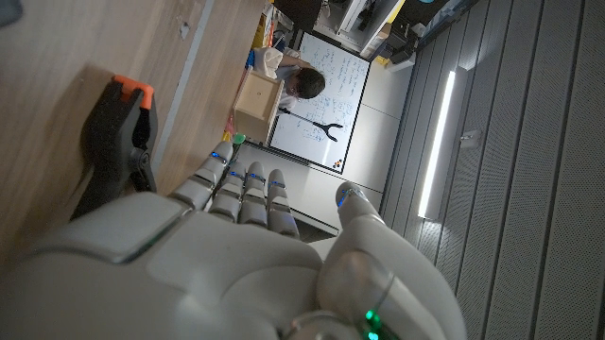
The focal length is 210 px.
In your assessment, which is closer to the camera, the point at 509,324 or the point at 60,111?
the point at 60,111

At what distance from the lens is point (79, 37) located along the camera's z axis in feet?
0.398

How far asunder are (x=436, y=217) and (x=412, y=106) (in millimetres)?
1124

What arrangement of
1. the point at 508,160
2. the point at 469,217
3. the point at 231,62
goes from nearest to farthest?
the point at 231,62 → the point at 508,160 → the point at 469,217

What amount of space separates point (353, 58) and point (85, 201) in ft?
7.137

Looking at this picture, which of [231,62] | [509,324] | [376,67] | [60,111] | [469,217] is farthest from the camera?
[376,67]

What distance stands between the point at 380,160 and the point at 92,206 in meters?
2.424

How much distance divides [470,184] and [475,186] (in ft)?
0.139

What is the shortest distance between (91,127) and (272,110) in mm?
475

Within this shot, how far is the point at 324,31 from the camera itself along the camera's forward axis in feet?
6.871

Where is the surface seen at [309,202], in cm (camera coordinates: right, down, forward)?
(12.4, 28.1, 231.1)

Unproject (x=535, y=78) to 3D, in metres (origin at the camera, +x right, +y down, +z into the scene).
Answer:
(1.386, -0.520, 1.226)

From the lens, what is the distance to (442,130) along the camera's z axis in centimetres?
164.5

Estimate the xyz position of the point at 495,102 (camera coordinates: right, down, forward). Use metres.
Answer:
(1.337, -0.455, 1.418)

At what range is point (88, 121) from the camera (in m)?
0.143

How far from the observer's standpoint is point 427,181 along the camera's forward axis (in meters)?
1.689

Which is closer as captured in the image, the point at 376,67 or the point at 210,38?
the point at 210,38

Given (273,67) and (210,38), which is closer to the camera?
(210,38)

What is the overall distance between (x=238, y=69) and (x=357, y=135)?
194.7 centimetres

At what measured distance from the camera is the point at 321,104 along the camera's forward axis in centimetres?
197.4

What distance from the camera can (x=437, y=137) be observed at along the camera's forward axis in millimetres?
1675

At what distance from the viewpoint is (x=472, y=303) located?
1.288 meters

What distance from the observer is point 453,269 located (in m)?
1.447
